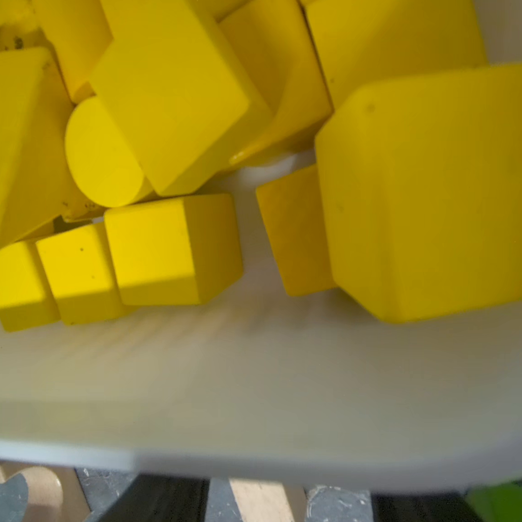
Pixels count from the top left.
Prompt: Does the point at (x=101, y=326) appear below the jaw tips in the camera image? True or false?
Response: False.

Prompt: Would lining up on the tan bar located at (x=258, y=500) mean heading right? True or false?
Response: false

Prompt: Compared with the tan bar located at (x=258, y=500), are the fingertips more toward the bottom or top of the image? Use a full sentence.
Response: The fingertips are nearer the top of the image than the tan bar located at (x=258, y=500).

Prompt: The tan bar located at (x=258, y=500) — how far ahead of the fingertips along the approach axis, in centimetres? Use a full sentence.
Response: The forward distance from the fingertips along the approach axis to the tan bar located at (x=258, y=500) is 0.6 centimetres.

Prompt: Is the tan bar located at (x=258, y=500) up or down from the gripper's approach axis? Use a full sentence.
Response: In the gripper frame, pointing straight at the tan bar located at (x=258, y=500) requires the gripper to move down.

